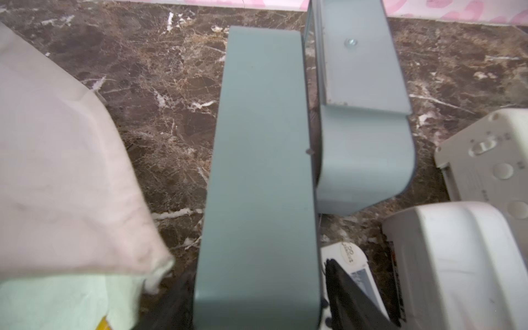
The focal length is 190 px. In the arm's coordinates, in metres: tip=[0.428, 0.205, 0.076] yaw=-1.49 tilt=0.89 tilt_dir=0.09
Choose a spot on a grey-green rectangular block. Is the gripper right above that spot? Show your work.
Grey-green rectangular block: at (257, 142)
Where the gripper would land: (263, 270)
Gap right in the image ≈ -0.002 m
Gap up in the image ≈ 0.047 m
Image right, in the arm's axes = (cos(yaw), sin(yaw)) = (cos(-1.49), sin(-1.49)) = (0.081, -0.997)
Image up, in the arm's axes = (-sin(yaw), cos(yaw)) = (0.997, 0.081)
Move = gap right × image right + gap up × image up = -0.002 × (0.081, -0.997) + 0.047 × (0.997, 0.081) = (0.047, 0.006) m
Target = tip + move = (0.428, 0.205) + (0.047, 0.006) = (0.475, 0.211) m
Length of the move = √(0.047² + 0.006²) = 0.047 m
Lined up (within 0.02 m)? 0.047 ≥ 0.02, so no
